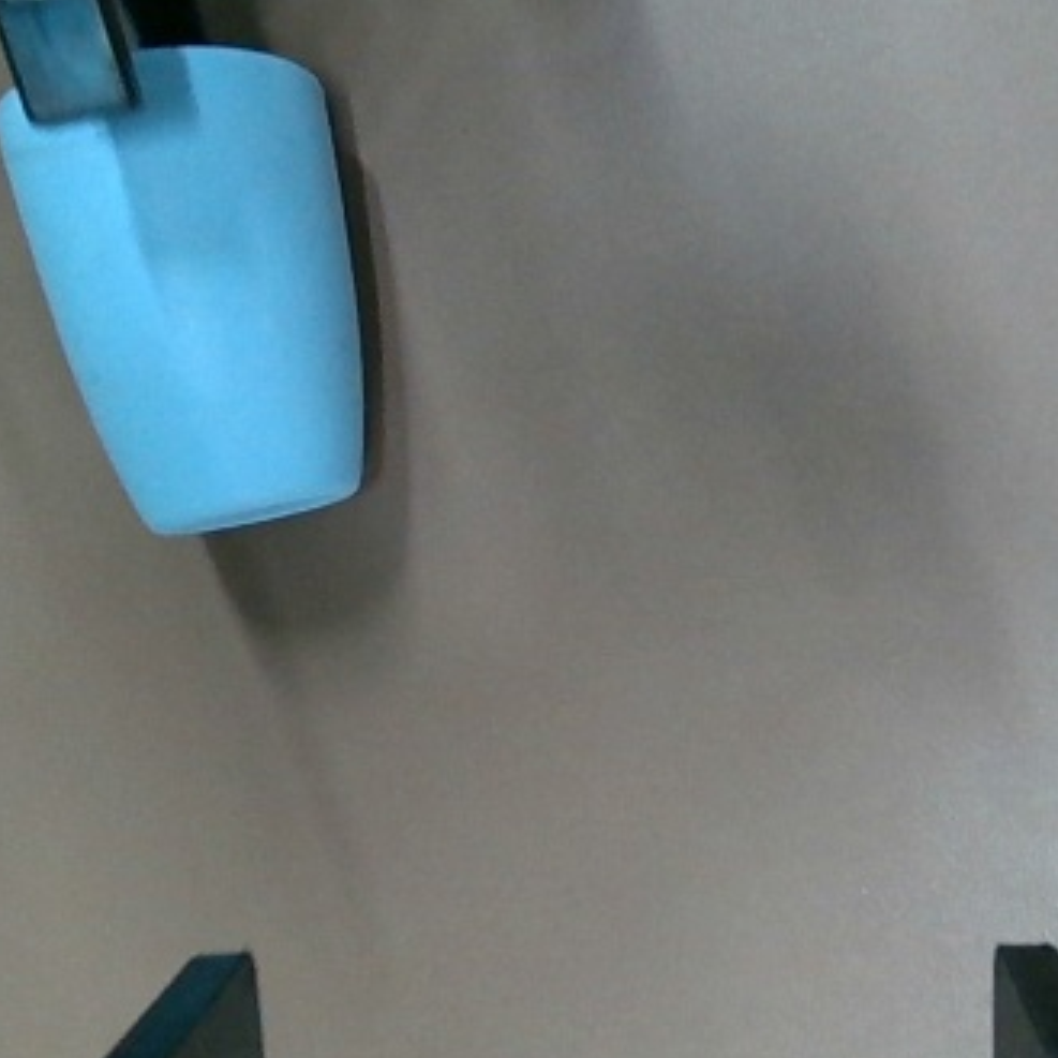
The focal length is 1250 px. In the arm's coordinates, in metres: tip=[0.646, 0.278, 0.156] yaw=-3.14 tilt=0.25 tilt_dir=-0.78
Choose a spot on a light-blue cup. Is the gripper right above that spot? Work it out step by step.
Light-blue cup: pixel (184, 223)
Going straight down, the gripper lands at: (774, 785)
Error right in the image ≈ -0.127 m
Error up in the image ≈ 0.135 m
Image right, in the arm's axes = (cos(yaw), sin(yaw)) = (cos(-3.14), sin(-3.14)) = (-1.000, -0.002)
Image up, in the arm's axes = (-sin(yaw), cos(yaw)) = (0.002, -1.000)
Move = error right × image right + error up × image up = -0.127 × (-1.000, -0.002) + 0.135 × (0.002, -1.000) = (0.127, -0.135) m
Target = tip + move = (0.646, 0.278) + (0.127, -0.135) = (0.773, 0.143) m
Distance to move = √(0.127² + (-0.135)²) = 0.185 m
Lined up (within 0.02 m)? 0.185 ≥ 0.02, so no
